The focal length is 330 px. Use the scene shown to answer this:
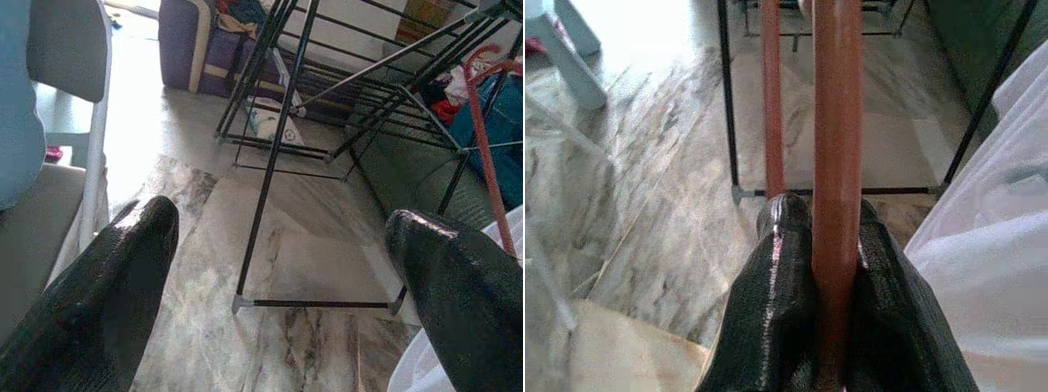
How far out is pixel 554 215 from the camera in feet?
2.763

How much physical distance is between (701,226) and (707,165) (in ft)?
0.592

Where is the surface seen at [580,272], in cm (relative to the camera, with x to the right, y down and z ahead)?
(-48.3, 18.8, 78.3)

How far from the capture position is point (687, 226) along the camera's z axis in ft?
2.765

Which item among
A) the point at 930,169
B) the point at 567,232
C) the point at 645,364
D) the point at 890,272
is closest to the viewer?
the point at 890,272

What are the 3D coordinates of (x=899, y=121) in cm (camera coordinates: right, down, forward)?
(35.5, -22.1, 104.2)

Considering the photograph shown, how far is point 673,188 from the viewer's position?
889 millimetres

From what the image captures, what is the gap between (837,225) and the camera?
6.0 cm

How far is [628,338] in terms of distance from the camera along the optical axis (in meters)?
0.721

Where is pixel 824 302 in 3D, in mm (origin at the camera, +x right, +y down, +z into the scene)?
(7, 21, 63)

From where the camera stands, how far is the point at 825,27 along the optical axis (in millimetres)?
60

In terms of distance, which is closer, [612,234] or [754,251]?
[754,251]

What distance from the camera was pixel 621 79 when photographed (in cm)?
105.1

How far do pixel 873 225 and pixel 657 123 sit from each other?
1.016 meters

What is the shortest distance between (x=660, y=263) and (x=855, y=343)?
0.813m

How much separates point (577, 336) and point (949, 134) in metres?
1.123

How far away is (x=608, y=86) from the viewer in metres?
1.035

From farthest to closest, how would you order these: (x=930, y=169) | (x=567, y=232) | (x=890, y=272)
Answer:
(x=930, y=169) → (x=567, y=232) → (x=890, y=272)

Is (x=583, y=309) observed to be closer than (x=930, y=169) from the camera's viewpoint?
Yes

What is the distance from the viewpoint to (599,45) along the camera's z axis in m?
1.097

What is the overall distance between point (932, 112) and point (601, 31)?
1.146 metres

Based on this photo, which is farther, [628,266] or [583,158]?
[583,158]

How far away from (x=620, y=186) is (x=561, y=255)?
21.4cm
